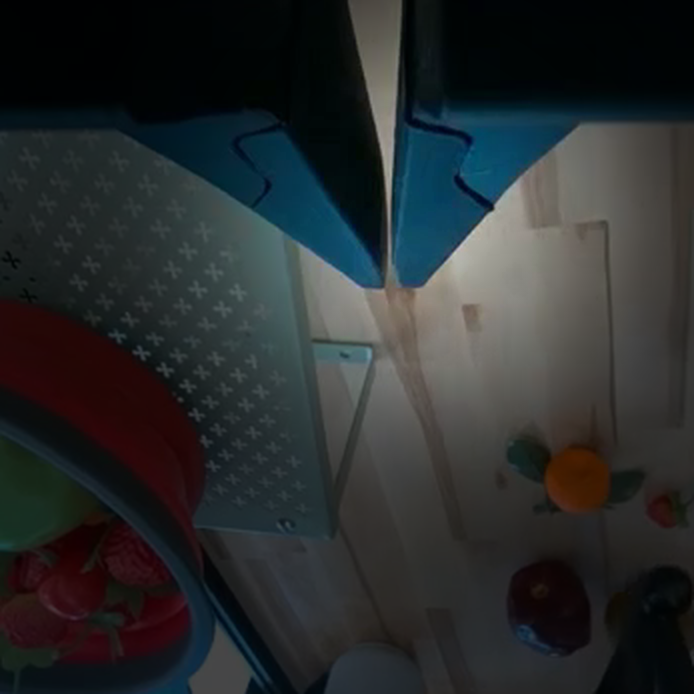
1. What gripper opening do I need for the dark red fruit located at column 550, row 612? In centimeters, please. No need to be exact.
6
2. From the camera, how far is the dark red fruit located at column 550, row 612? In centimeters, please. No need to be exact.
49
